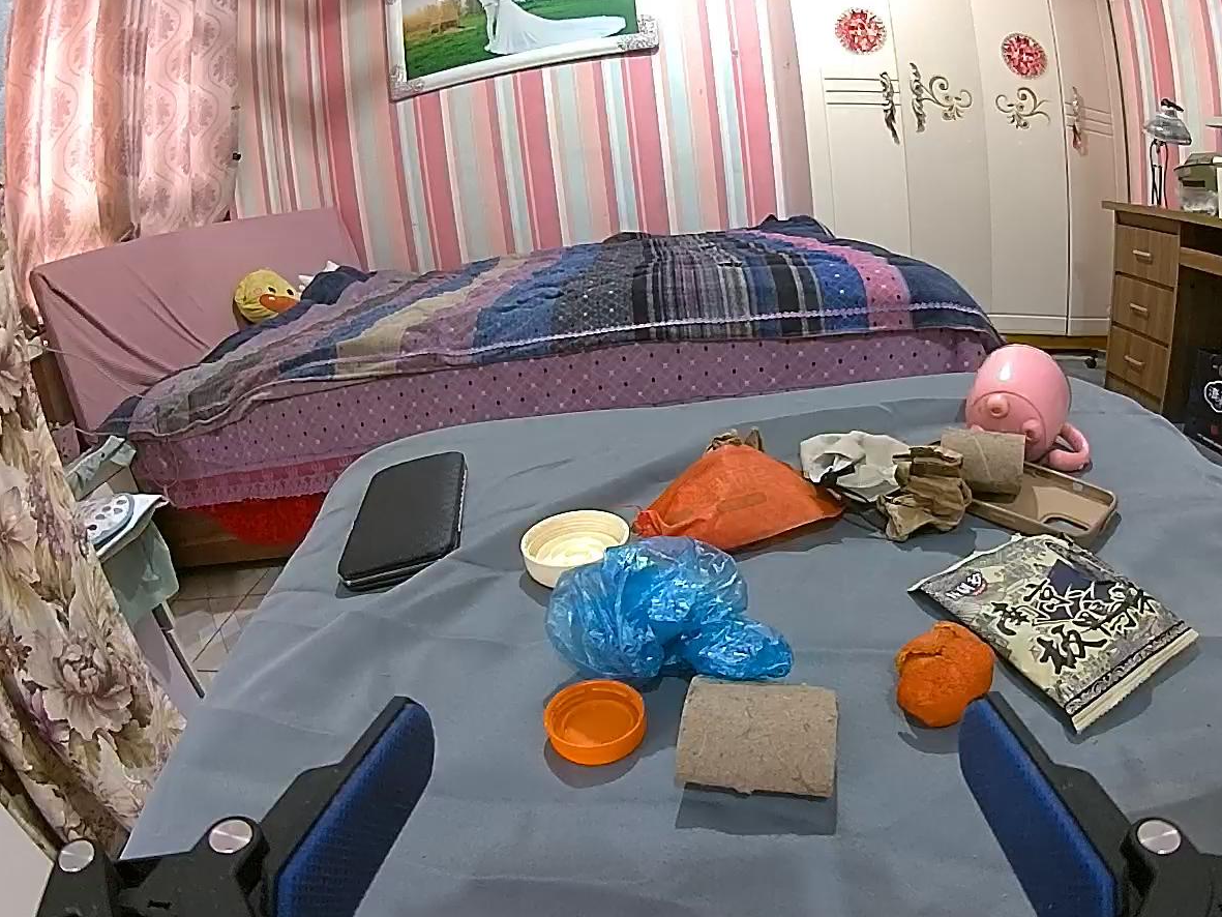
(1) If the black phone should be pushed away from the orange ball, do the fingers go on its left or right side in the camera image? Format: JSON
Solution: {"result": "right"}
(2) Going left to right through the image, is the orange ball the first of the orange lid and the orange ball you would count? Format: JSON
Solution: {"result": "no"}
(3) Suppose scene points in front of the lens get negative z values. Which object's z is the minimum of the two, the black phone or the orange lid? Format: JSON
Solution: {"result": "the black phone"}
(4) For someone being photographed and looking back at this camera, is the black phone on their right or left? Format: JSON
Solution: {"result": "right"}
